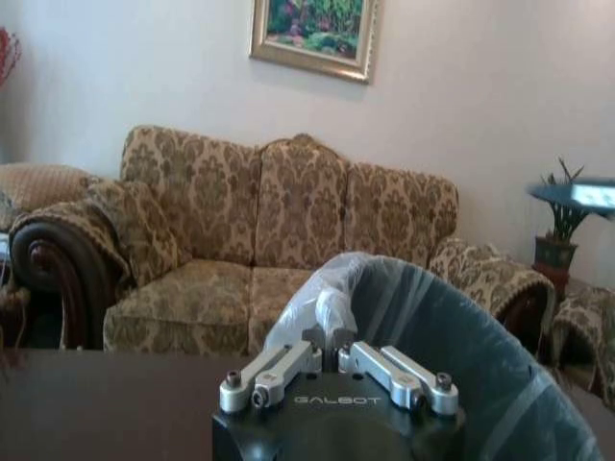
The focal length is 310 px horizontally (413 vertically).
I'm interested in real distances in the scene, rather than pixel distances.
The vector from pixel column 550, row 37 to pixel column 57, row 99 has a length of 340 centimeters.
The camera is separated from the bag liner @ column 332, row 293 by 23 centimeters.
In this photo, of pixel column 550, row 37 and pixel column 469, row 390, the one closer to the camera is pixel column 469, row 390.
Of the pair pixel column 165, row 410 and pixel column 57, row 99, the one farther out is pixel column 57, row 99.
